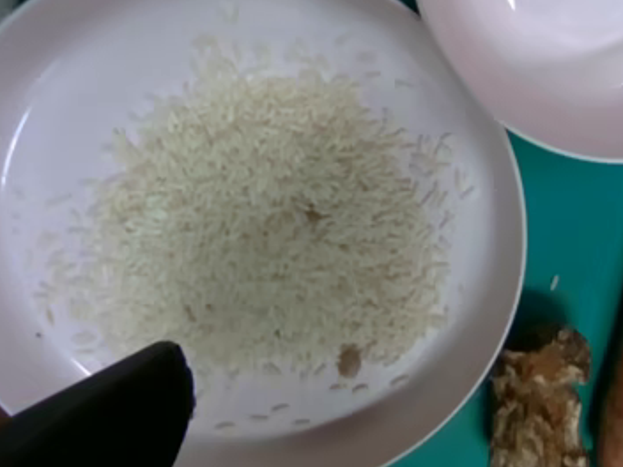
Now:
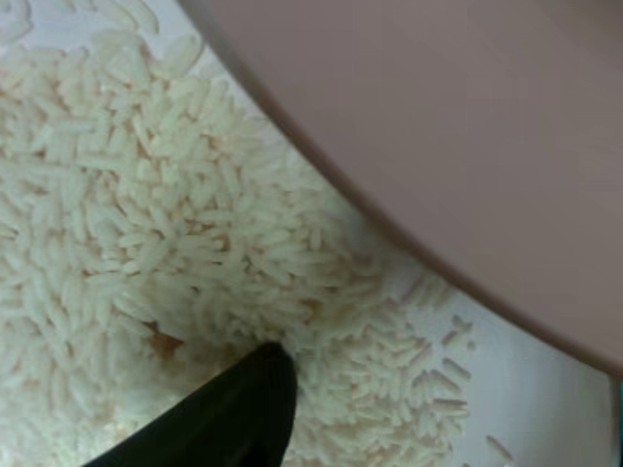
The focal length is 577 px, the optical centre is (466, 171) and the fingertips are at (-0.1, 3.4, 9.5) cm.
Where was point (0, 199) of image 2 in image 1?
[243, 143]
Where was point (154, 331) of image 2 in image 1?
[310, 209]
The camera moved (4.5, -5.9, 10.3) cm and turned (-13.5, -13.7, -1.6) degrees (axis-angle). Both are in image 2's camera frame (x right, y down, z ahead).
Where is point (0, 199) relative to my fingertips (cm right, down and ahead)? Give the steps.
Same point in image 1: (243, 143)
Lens distortion: small
Without the rotation = (243, 143) rotated by (13.5, 13.7, 1.6) degrees = (388, 4)
Disparity in x = 388 - 0 = 388 px
Pixels from centre = 388 - 466 = -78 px
Depth = (focal length · move right - pixels from centre · move ahead) / disparity = (577 · 4.5 - (-78) · 10.3) / 388 = (2596.5 - (-803.4)) / 388 = 3399.9 / 388 = 8.8 cm
Right of the camera = (x - centre x) · depth / focal length = (0 - 466) · 8.8 / 577 = -7.1 cm
Down from the camera = (y - centre y) · depth / focal length = (199 - 171) · 8.8 / 577 = 0.4 cm
From the fingertips = (right, down, depth) - fingertips = (-7.1, 0.4, 8.8) - (-0.1, 3.4, 9.5) = (-7.0, -3.0, -0.7) cm
Between the fingers? no
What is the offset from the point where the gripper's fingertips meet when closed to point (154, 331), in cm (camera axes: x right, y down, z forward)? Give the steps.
Same point in image 1: (310, 209)
Lens distortion: small
Without the rotation = (310, 209) rotated by (13.5, 13.7, 1.6) degrees = (452, 70)
Disparity in x = 452 - 154 = 298 px
Pixels from centre = 452 - 466 = -14 px
Depth = (focal length · move right - pixels from centre · move ahead) / disparity = (577 · 4.5 - (-14) · 10.3) / 298 = (2596.5 - (-144.2)) / 298 = 2740.7 / 298 = 9.2 cm
Right of the camera = (x - centre x) · depth / focal length = (154 - 466) · 9.2 / 577 = -5.0 cm
Down from the camera = (y - centre y) · depth / focal length = (331 - 171) · 9.2 / 577 = 2.6 cm
From the fingertips = (right, down, depth) - fingertips = (-5.0, 2.6, 9.2) - (-0.1, 3.4, 9.5) = (-4.9, -0.8, -0.3) cm
Between the fingers? maybe
